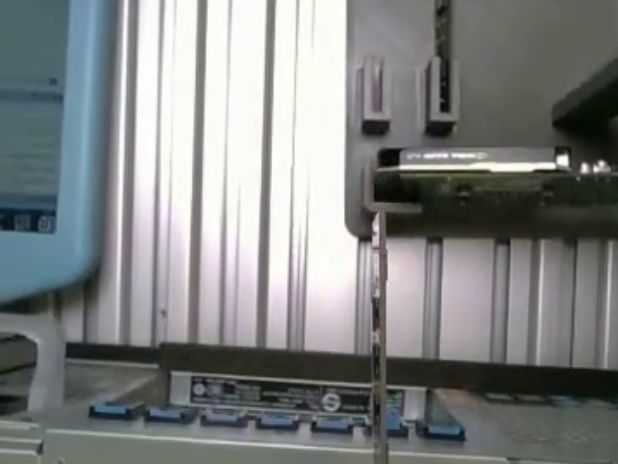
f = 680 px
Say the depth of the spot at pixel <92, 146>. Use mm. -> The spot at pixel <92, 146> sits about 372 mm away.
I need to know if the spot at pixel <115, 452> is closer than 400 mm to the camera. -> yes
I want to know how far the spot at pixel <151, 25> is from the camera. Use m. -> I'd say 0.408 m.
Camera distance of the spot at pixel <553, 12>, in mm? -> The spot at pixel <553, 12> sits about 394 mm away.
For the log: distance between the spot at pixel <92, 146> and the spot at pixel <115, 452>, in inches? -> Roughly 7.8 in.
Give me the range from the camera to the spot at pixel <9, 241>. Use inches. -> The spot at pixel <9, 241> sits about 14.3 in away.
